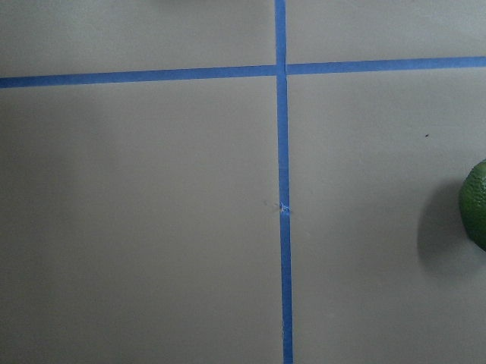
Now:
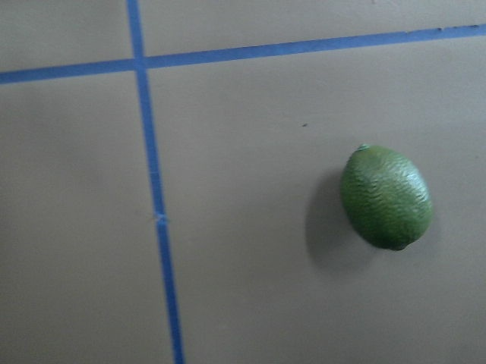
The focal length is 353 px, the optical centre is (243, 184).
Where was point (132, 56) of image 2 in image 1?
[274, 63]
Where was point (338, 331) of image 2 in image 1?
[440, 334]
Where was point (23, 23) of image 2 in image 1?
[186, 30]
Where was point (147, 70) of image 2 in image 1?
[287, 76]
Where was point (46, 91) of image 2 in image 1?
[198, 89]
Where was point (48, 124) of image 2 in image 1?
[197, 118]
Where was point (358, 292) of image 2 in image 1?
[463, 299]
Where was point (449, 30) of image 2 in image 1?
out of view
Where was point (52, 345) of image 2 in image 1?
[175, 314]
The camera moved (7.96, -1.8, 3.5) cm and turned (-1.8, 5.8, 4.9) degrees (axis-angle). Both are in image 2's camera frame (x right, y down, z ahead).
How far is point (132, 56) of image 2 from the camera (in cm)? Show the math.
In image 1: (274, 63)
Lens distortion: small
Without the rotation = (274, 63) rotated by (1.8, -5.8, -4.9) degrees = (227, 50)
Shift in x = 227 - 132 = 95 px
Pixels from centre = 227 - 243 = -16 px
Depth = (focal length · move right - pixels from centre · move ahead) / shift = (353 · 7.96 - (-16) · 3.5) / 95 = (2809.88 - (-56)) / 95 = 2865.88 / 95 = 30.2 cm
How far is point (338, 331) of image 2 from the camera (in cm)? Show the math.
In image 1: (440, 334)
Lens distortion: small
Without the rotation = (440, 334) rotated by (1.8, -5.8, -4.9) degrees = (404, 299)
Shift in x = 404 - 338 = 66 px
Pixels from centre = 404 - 243 = 161 px
Depth = (focal length · move right - pixels from centre · move ahead) / shift = (353 · 7.96 - 161 · 3.5) / 66 = (2809.88 - 563.5) / 66 = 2246.38 / 66 = 34.0 cm
